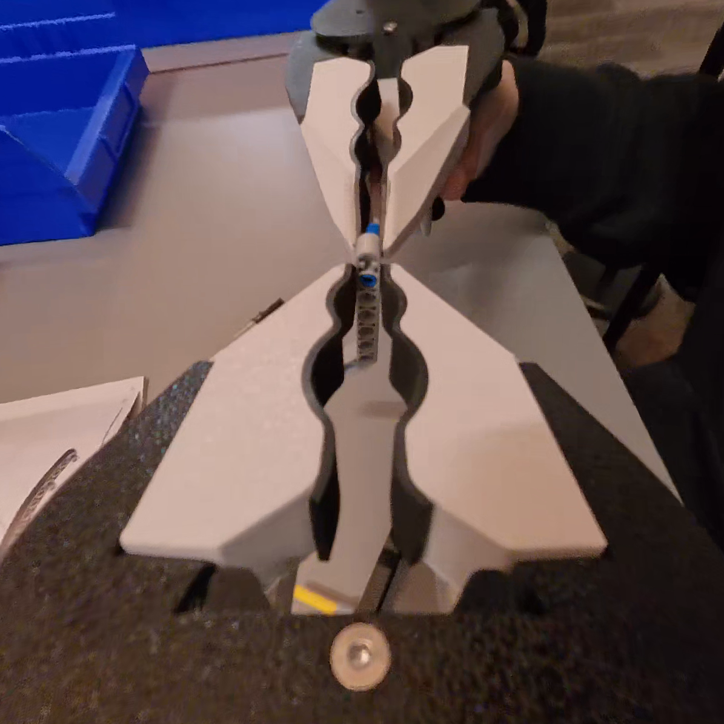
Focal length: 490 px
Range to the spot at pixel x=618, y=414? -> about 26.6 cm
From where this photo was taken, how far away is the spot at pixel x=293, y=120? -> about 43.2 cm
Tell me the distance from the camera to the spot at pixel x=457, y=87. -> about 17.0 cm
